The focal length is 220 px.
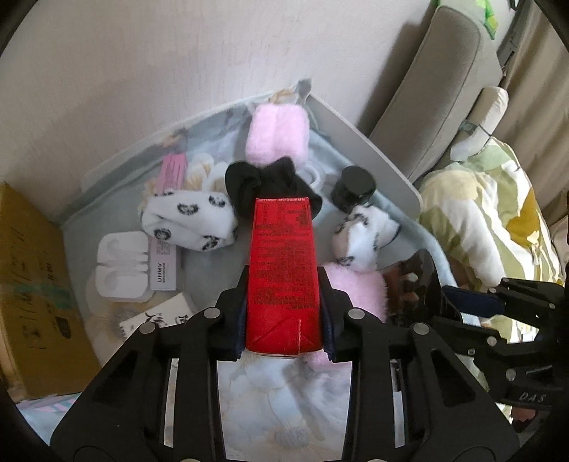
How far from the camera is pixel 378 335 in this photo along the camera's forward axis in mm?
65

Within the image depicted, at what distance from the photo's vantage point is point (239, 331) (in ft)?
0.255

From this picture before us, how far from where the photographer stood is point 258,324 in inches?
3.38

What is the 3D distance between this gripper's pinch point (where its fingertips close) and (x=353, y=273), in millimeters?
93

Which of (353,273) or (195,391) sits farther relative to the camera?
(353,273)

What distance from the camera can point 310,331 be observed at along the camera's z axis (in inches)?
3.39

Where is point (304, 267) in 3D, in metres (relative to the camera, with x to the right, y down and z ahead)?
(0.010, 0.015, 0.100)

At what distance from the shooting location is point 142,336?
6.3 cm

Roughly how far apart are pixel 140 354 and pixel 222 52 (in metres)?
0.300

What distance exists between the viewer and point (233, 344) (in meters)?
0.069

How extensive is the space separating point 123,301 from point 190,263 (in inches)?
3.10

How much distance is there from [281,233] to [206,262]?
4.51 inches

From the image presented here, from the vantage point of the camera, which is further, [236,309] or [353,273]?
[353,273]

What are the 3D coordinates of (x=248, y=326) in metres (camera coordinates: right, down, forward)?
(-0.015, 0.039, 0.085)

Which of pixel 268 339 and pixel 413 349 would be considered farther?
pixel 268 339

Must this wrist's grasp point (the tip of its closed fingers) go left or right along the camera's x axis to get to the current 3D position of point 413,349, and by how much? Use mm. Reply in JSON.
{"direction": "right", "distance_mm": 45}

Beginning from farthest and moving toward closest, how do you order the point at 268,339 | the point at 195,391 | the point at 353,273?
the point at 353,273, the point at 268,339, the point at 195,391

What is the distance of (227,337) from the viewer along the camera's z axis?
7.2 cm

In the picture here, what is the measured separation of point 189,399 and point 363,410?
0.046 meters

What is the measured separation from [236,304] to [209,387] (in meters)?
0.042

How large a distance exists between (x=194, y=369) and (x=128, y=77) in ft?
0.834

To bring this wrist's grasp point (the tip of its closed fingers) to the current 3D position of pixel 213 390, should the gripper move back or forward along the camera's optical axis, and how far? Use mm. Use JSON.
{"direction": "back", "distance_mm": 82}

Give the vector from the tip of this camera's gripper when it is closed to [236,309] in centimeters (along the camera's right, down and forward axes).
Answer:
(-1.9, -0.4, -4.6)

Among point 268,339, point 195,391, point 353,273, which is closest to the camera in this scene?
point 195,391

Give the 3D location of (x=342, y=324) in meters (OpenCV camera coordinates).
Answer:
(0.023, 0.035, 0.078)

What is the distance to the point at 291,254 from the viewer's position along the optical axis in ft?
0.340

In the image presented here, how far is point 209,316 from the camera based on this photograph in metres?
0.077
